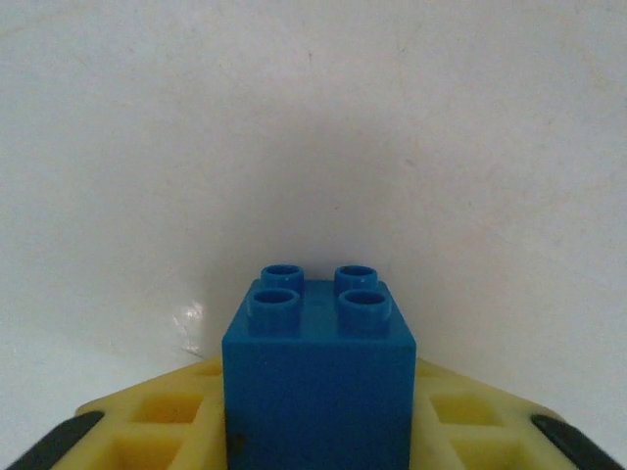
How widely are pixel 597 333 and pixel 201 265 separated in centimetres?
9.7

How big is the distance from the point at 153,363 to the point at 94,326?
18 millimetres

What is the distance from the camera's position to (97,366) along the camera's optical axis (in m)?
0.10

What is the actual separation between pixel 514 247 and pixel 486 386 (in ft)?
0.11

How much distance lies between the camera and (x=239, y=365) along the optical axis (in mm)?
63

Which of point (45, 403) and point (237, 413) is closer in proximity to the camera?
point (237, 413)

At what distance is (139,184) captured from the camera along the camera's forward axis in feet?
0.29

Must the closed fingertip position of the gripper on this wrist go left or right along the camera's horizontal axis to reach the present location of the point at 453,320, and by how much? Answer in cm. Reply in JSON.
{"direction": "right", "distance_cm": 3.3}

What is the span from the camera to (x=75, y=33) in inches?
3.29

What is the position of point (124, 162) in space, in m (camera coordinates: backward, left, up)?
(-0.089, 0.043, 0.017)

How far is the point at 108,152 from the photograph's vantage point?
0.290 feet

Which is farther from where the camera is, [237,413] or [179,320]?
[179,320]

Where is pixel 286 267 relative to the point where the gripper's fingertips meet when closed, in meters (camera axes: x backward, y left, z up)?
(0.008, 0.007, 0.026)

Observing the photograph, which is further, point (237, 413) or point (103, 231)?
point (103, 231)

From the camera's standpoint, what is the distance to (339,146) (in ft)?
0.28

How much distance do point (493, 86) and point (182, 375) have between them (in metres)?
0.09

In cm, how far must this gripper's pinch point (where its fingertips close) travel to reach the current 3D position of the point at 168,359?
3.8

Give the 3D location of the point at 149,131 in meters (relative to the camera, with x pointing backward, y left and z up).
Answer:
(-0.087, 0.037, 0.023)

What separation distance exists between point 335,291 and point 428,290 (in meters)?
0.02

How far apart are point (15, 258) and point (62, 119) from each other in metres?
0.04

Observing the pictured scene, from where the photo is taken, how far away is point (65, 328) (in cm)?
9.8

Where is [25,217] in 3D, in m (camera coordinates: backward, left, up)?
(-0.092, 0.069, 0.004)

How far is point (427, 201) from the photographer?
87 millimetres

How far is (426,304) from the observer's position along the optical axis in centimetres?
9.2
